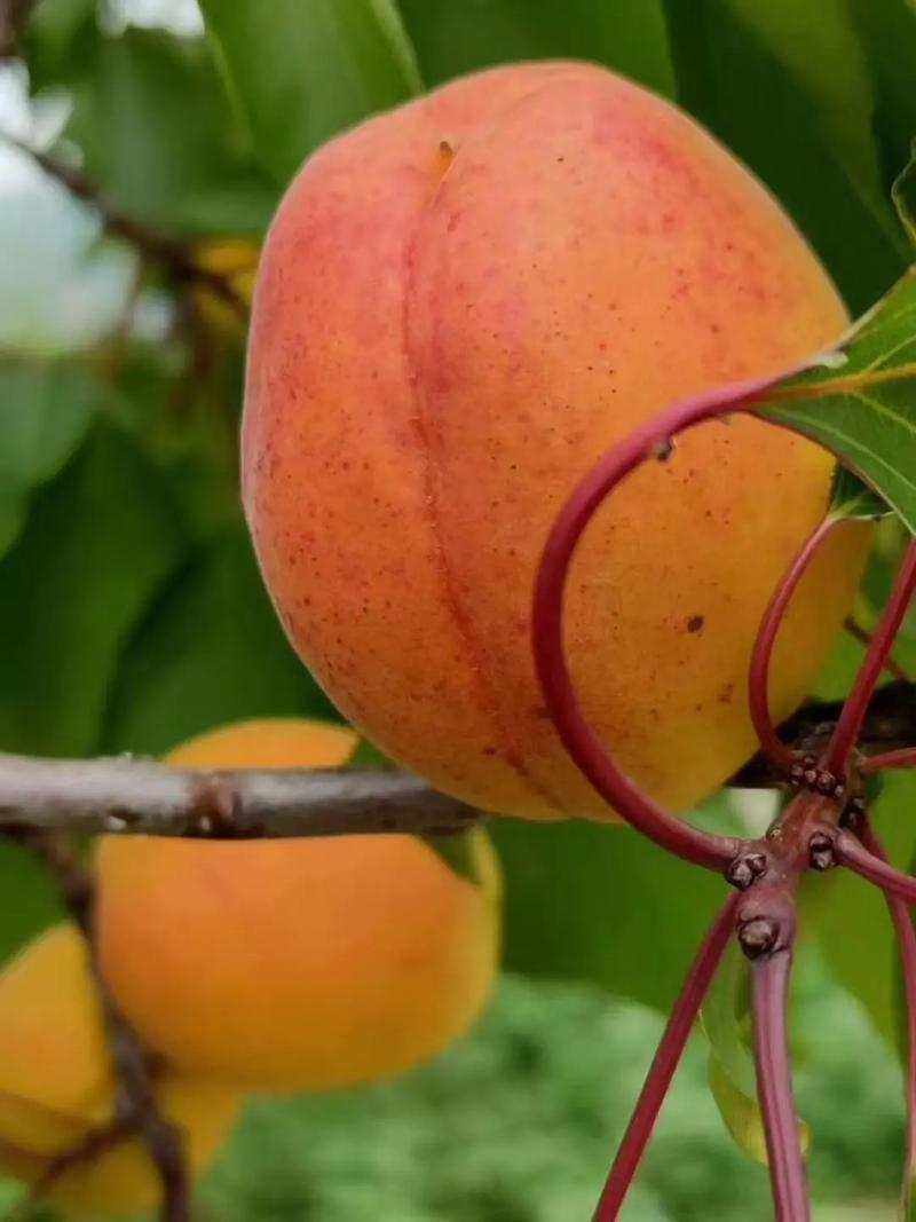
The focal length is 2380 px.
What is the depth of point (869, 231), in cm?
20.3
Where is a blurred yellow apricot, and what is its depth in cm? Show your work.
Position in the image: (295, 935)
Edge pixels: (102, 906), (494, 964)
Apparent span = sqrt((494 - 102)^2 + (964 - 906)^2) = 396 px
True span: about 4.1 cm
Distance = focal length * true span / apparent span = 2380 * 4.1 / 396 = 24.6 cm
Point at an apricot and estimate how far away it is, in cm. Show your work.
Position in the image: (506, 404)
Edge pixels: (488, 75), (585, 814)
Apparent span = sqrt((585 - 488)^2 + (814 - 75)^2) = 745 px
True span: about 5.4 cm
Distance = focal length * true span / apparent span = 2380 * 5.4 / 745 = 17.3 cm
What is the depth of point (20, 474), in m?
0.286
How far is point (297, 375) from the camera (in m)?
0.173
